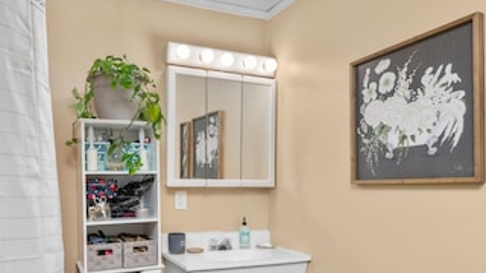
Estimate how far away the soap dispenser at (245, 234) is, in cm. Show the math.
Endpoints: (244, 217), (244, 248)
Real span ~ 22.1 cm
Span in pixels = 248 - 217 = 31 px
Focal length ~ 370 px
Depth = focal length * real span / span in pixels = 370 * 22.1 / 31 = 263.8 cm
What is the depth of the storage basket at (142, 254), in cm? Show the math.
Endpoints: (122, 253), (157, 253)
Real span ~ 19.5 cm
Span in pixels = 157 - 122 = 35 px
Depth = focal length * real span / span in pixels = 370 * 19.5 / 35 = 206.1 cm
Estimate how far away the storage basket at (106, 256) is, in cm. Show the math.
Endpoints: (86, 256), (122, 256)
Real span ~ 19.6 cm
Span in pixels = 122 - 86 = 36 px
Depth = focal length * real span / span in pixels = 370 * 19.6 / 36 = 201.4 cm
